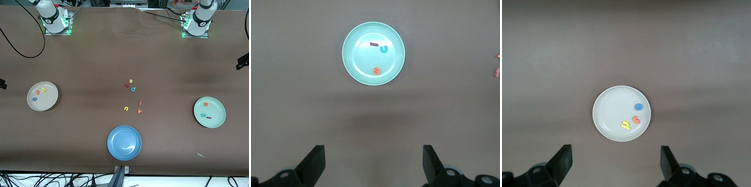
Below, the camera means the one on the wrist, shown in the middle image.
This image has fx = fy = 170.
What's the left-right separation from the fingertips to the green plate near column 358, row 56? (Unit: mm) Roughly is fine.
left 78

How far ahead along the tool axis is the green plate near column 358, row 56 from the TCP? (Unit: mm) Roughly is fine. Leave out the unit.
387

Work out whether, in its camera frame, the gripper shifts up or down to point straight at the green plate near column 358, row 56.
up

